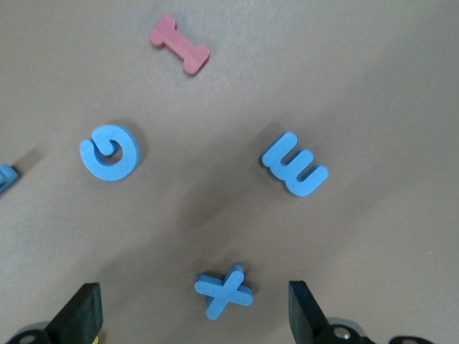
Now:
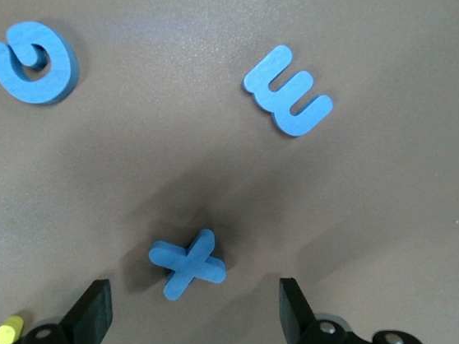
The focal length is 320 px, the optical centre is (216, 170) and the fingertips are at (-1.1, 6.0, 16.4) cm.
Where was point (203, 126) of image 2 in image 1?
[232, 191]
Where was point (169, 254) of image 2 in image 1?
[210, 285]
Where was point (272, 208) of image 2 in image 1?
[287, 248]
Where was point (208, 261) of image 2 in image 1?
[239, 289]
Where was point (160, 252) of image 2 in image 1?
[203, 284]
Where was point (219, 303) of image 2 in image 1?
[247, 320]
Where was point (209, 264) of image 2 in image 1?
[239, 292]
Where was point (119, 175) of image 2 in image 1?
[171, 228]
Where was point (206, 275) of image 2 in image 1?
[237, 300]
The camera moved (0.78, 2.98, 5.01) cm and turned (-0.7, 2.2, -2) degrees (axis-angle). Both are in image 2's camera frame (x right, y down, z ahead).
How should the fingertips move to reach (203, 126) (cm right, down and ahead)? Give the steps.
In image 1: (232, 191)
Lens distortion: small
With the camera's turn undone = (232, 191) rotated by (0.7, -2.2, 2) degrees = (219, 187)
Disparity in y = 187 − 126 = 61 px
Pixels from centre = 187 − 170 = 17 px
Depth = (focal length × move down − pixels from centre × move ahead) ÷ disparity = (320 × 2.98 − 17 × 5.01) ÷ 61 = (953.6 − 85.17) ÷ 61 = 868.43 ÷ 61 = 14.2 cm
Right of the camera = (x − centre x) × depth ÷ focal length = (203 − 216) × 14.2 ÷ 320 = -0.6 cm
Down from the camera = (y − centre y) × depth ÷ focal length = (126 − 170) × 14.2 ÷ 320 = -2.0 cm
From the fingertips = (right, down, depth) − fingertips = (-0.6, -2.0, 14.2) − (-1.1, 6.0, 16.4) = (0.5, -8.0, -2.2) cm
Between the fingers? no
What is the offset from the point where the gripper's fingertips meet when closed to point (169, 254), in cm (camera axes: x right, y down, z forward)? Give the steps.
In image 1: (210, 285)
Lens distortion: small
With the camera's turn undone = (210, 285) rotated by (0.7, -2.2, 2) degrees = (194, 280)
Disparity in y = 280 − 254 = 26 px
Pixels from centre = 280 − 170 = 110 px
Depth = (focal length × move down − pixels from centre × move ahead) ÷ disparity = (320 × 2.98 − 110 × 5.01) ÷ 26 = (953.6 − 551.1) ÷ 26 = 402.5 ÷ 26 = 15.5 cm
Right of the camera = (x − centre x) × depth ÷ focal length = (169 − 216) × 15.5 ÷ 320 = -2.3 cm
Down from the camera = (y − centre y) × depth ÷ focal length = (254 − 170) × 15.5 ÷ 320 = 4.1 cm
From the fingertips = (right, down, depth) − fingertips = (-2.3, 4.1, 15.5) − (-1.1, 6.0, 16.4) = (-1.2, -1.9, -0.9) cm
Between the fingers? no
